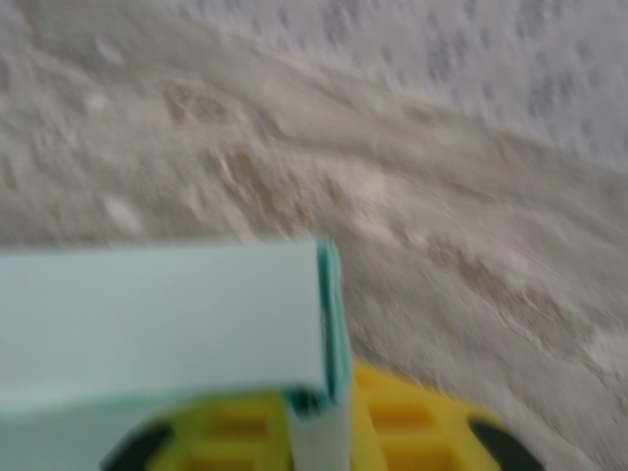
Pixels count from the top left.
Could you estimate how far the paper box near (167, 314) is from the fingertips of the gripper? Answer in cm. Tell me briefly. The paper box near (167, 314) lies roughly 4.9 cm from the fingertips.
